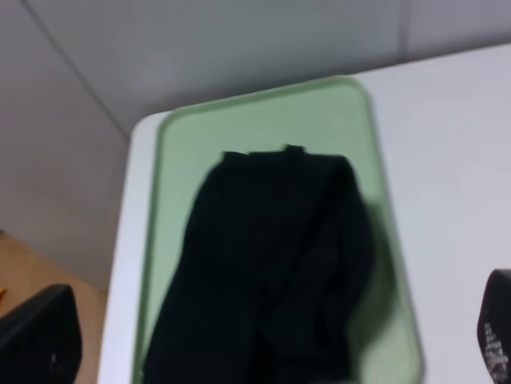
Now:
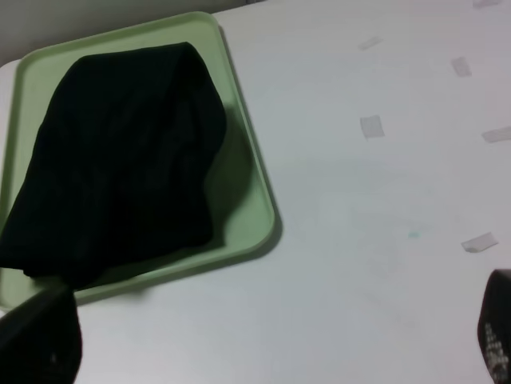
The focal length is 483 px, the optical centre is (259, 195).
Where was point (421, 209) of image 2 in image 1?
out of view
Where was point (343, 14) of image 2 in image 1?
out of view
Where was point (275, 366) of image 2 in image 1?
out of view
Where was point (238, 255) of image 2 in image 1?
out of view
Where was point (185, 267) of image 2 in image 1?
out of view
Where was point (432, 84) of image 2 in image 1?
out of view
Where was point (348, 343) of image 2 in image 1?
out of view
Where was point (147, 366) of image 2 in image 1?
out of view
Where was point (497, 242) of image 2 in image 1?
out of view
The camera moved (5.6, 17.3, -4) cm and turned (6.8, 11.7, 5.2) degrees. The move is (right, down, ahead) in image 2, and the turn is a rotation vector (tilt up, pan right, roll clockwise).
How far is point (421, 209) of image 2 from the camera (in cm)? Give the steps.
Same point in image 1: out of view, so can't triangulate
Estimated depth ≈ 31.5 cm
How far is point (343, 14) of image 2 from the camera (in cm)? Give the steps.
Same point in image 1: out of view, so can't triangulate
Estimated depth ≈ 42.1 cm
